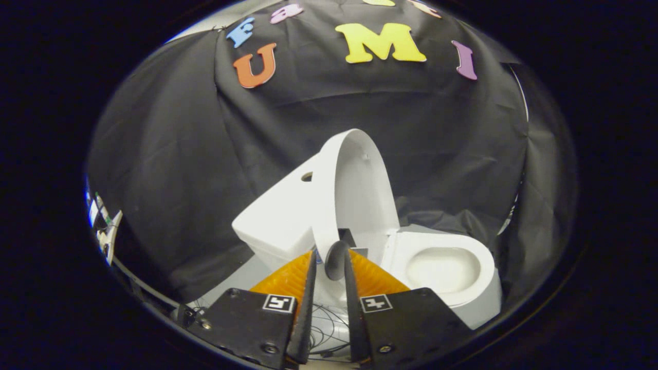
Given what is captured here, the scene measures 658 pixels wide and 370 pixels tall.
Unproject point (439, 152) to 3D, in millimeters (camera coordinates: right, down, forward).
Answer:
(608, -227, 789)

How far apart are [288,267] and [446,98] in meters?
0.964

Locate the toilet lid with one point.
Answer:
(354, 195)

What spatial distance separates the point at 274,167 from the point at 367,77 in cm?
85.1

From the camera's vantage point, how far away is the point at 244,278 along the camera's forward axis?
908 mm

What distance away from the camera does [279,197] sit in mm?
267

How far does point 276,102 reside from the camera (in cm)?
76.2

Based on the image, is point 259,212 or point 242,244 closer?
point 259,212

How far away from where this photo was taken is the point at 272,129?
86.9 centimetres

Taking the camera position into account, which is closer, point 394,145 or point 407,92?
point 407,92

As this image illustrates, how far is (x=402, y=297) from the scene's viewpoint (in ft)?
0.206

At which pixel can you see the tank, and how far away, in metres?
[277, 216], 0.219 metres

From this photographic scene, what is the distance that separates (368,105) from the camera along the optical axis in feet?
2.351

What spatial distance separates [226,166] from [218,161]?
69mm

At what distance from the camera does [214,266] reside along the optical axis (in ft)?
2.719

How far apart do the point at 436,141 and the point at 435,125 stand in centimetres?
11.0

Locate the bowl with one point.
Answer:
(444,270)

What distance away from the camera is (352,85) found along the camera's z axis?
0.651 m

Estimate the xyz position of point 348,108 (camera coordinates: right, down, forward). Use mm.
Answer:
(73, -456, 748)

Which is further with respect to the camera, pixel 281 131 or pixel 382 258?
pixel 281 131
